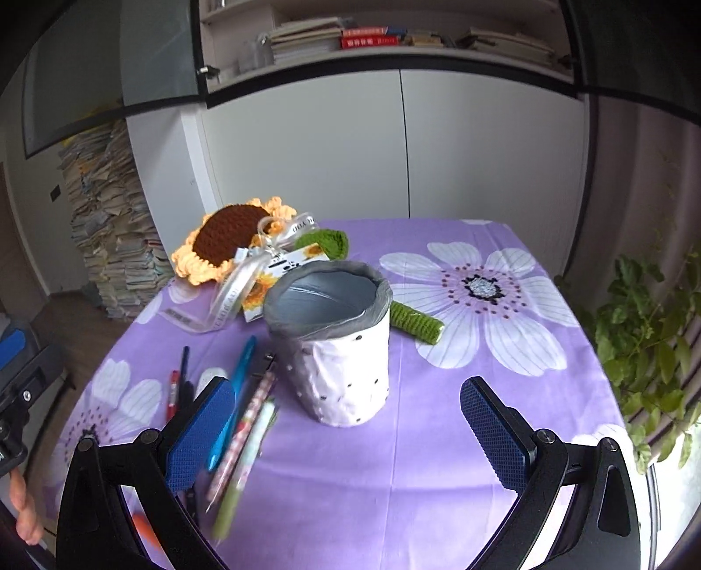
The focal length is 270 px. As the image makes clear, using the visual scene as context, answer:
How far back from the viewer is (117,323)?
1183 millimetres

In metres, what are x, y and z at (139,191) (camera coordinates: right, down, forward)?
(-0.739, -0.384, 0.687)

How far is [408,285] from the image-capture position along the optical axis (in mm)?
308

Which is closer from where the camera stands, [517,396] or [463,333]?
[517,396]

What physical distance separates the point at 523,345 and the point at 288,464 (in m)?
0.226

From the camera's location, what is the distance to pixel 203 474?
149 millimetres

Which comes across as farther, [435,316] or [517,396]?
[435,316]

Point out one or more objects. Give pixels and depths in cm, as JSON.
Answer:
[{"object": "pen cup", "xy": [335, 347], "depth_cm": 12.9}, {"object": "patterned pink pen", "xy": [250, 417], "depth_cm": 18.1}, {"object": "green pen", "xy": [246, 465], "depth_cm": 15.2}]

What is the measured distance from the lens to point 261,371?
0.220 m

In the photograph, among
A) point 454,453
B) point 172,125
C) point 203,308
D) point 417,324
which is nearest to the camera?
point 454,453

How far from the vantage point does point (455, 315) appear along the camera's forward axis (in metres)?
0.259

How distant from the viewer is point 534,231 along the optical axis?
2.050 ft

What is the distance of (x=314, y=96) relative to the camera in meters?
0.494

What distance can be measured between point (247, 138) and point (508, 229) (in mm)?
634

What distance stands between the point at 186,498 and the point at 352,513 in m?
0.120

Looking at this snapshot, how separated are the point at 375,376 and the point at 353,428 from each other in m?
0.052

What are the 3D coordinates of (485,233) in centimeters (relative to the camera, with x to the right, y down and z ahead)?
(22.5, -10.9, 39.5)

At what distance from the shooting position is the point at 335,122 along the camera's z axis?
53.4 cm
